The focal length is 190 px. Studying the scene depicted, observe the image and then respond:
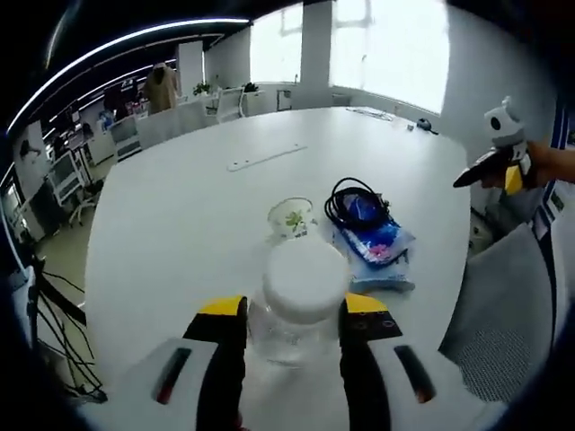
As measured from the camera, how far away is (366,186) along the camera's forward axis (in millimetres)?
348

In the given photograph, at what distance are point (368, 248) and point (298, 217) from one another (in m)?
0.12

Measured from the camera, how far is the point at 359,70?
2034 millimetres

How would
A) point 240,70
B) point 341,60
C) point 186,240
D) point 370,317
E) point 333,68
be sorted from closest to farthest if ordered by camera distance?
point 370,317
point 186,240
point 341,60
point 333,68
point 240,70

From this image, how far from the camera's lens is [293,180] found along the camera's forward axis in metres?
0.45

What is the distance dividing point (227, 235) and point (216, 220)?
0.165 ft

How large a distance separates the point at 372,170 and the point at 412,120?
2.17 m

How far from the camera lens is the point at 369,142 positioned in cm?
71.8

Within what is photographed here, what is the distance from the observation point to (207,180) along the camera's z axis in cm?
44.4

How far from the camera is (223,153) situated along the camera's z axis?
1.883 feet

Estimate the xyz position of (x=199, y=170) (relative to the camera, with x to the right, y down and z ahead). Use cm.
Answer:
(-27.1, -12.6, 49.1)

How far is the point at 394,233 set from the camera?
0.828ft

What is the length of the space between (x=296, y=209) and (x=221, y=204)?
0.612 feet

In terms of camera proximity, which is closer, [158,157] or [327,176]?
[327,176]

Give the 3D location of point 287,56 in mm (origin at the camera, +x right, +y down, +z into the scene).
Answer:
(-107, -3037, 2709)

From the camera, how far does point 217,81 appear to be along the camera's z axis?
4595 mm

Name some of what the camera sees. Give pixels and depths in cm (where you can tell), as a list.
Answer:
- coiled black cable (357,205)
- clear plastic bottle (301,296)
- floral paper cup (291,217): 25.9 cm
- white table (181,215): 34.0 cm

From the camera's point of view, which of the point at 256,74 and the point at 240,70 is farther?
the point at 240,70
